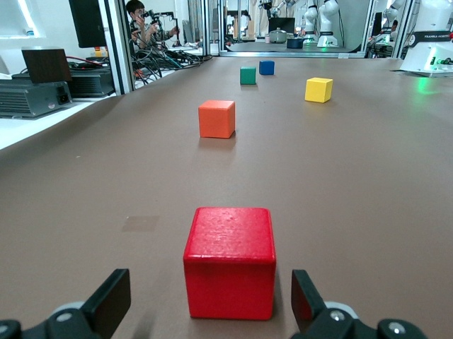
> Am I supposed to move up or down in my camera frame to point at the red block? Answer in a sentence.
Aiming the end effector at the red block requires, in the camera image, a move up.
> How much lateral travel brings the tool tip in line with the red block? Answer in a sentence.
In the left-right direction, the red block is displaced from the claw by 1.1 centimetres right.
